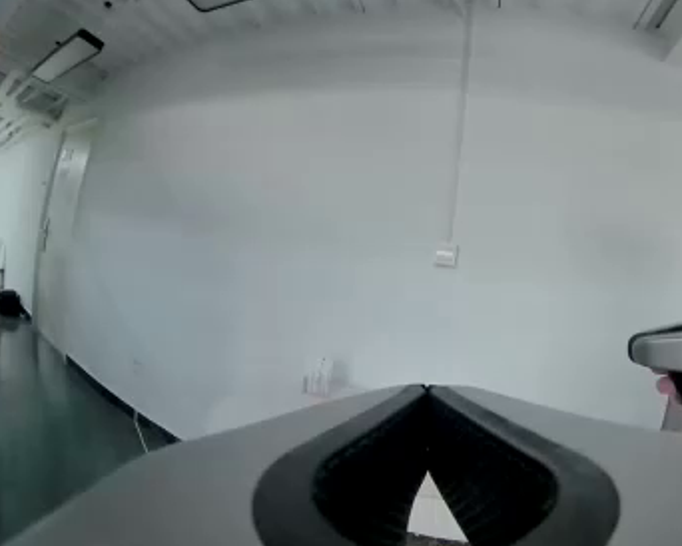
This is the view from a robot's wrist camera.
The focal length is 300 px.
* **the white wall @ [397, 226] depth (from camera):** 1.20 m
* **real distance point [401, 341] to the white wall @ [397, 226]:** 0.47 m
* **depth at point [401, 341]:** 1.19 m
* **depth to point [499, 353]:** 1.03 m
